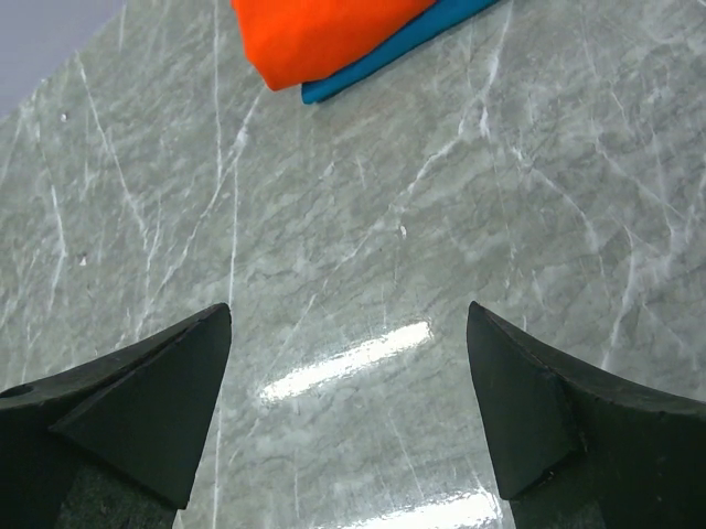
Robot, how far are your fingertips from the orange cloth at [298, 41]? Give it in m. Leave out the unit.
0.24
